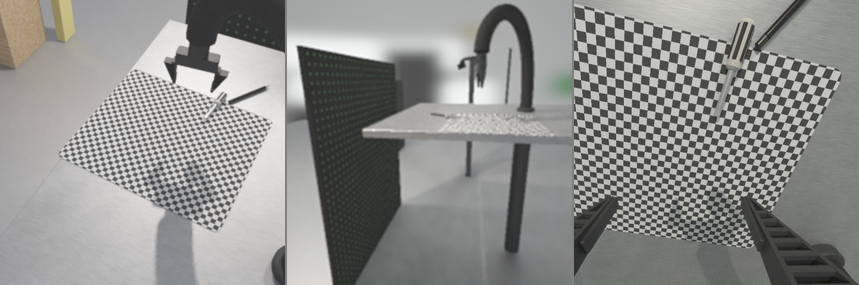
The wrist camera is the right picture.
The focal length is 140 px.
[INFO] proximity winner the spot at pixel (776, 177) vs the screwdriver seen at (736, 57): screwdriver seen at (736, 57)
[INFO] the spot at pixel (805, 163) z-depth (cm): 26
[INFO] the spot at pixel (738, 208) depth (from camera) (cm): 28
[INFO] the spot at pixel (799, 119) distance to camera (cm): 23
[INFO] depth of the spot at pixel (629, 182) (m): 0.23
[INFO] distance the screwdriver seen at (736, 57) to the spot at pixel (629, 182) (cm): 25
